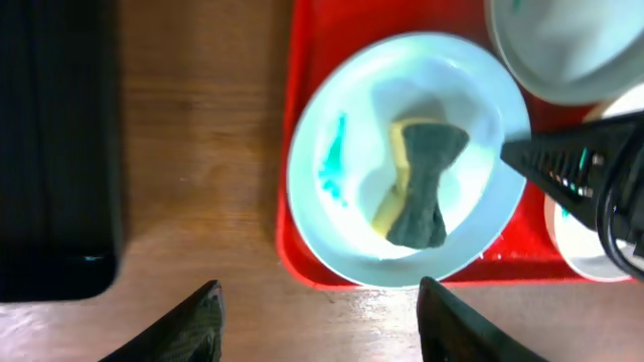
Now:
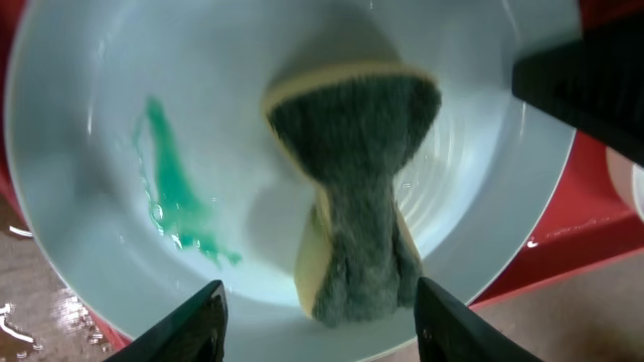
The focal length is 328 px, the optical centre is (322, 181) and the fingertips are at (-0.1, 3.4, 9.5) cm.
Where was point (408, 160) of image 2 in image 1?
[452, 164]
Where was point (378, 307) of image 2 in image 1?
[421, 239]
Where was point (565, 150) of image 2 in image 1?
[519, 189]
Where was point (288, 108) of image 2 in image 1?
[411, 127]
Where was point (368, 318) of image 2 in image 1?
[414, 243]
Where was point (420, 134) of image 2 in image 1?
[456, 153]
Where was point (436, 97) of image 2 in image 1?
[468, 139]
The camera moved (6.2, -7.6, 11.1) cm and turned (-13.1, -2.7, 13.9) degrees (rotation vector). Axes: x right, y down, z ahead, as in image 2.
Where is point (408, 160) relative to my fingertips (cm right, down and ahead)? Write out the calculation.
Same point in image 1: (452, 164)
Lens distortion: small
Corrected for the turn = (452, 164) rotated by (13.1, 2.7, -13.9) degrees = (459, 50)
Disparity in y = 50 - 160 = -110 px
Pixels from centre = 50 - 181 = -131 px
Depth = (focal length * move down - pixels from centre * move ahead) / disparity = (328 * (-7.6) - (-131) * 11.1) / (-110) = (-2492.8 - (-1454.1)) / (-110) = -1038.7 / (-110) = 9.4 cm
Right of the camera = (x - centre x) * depth / focal length = (408 - 322) * 9.4 / 328 = 2.5 cm
Down from the camera = (y - centre y) * depth / focal length = (160 - 181) * 9.4 / 328 = -0.6 cm
From the fingertips = (right, down, depth) - fingertips = (2.5, -0.6, 9.4) - (-0.1, 3.4, 9.5) = (2.6, -4.0, -0.1) cm
Would the fingertips close on that exact spot? no
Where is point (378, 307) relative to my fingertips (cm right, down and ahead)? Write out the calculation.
Same point in image 1: (421, 239)
Lens distortion: small
Corrected for the turn = (421, 239) rotated by (13.1, 2.7, -13.9) degrees = (440, 137)
Disparity in y = 137 - 307 = -170 px
Pixels from centre = 137 - 181 = -44 px
Depth = (focal length * move down - pixels from centre * move ahead) / disparity = (328 * (-7.6) - (-44) * 11.1) / (-170) = (-2492.8 - (-488.4)) / (-170) = -2004.4 / (-170) = 11.8 cm
Right of the camera = (x - centre x) * depth / focal length = (378 - 322) * 11.8 / 328 = 2.0 cm
Down from the camera = (y - centre y) * depth / focal length = (307 - 181) * 11.8 / 328 = 4.5 cm
From the fingertips = (right, down, depth) - fingertips = (2.0, 4.5, 11.8) - (-0.1, 3.4, 9.5) = (2.1, 1.1, 2.3) cm
Would the fingertips close on that exact spot? no
